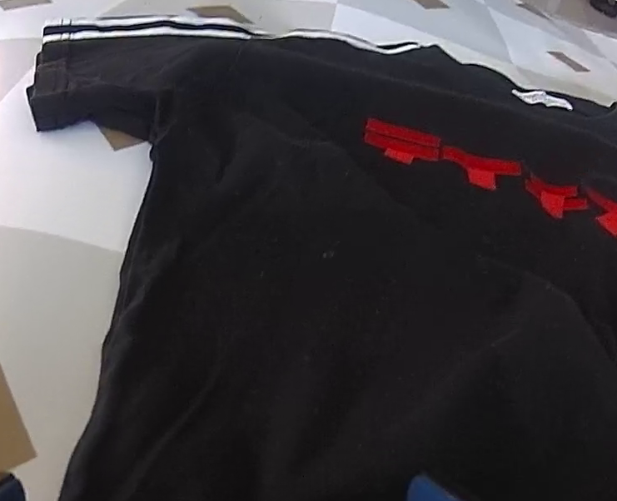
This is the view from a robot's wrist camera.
Operator: Give me the range from the camera to point x=564, y=397. Report lengths in m.
Robot: 0.210 meters.
Operator: Range to point x=601, y=465 in m?
Robot: 0.191 meters.
Operator: How far does point x=564, y=397 sit from point x=463, y=193 in m?
Robot: 0.112 meters.
Operator: Check the photo: how much farther is point x=295, y=195 than point x=221, y=374 in m?
Robot: 0.070 meters.
